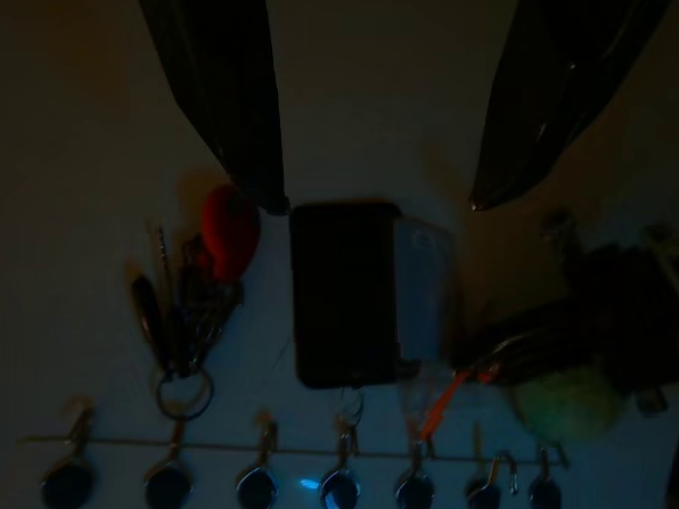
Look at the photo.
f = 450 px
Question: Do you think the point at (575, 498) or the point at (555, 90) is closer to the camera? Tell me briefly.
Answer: The point at (555, 90), by the look of it.

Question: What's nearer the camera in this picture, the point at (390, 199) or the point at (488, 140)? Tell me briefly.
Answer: The point at (488, 140), I think.

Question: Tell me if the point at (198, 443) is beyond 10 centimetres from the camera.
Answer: Yes

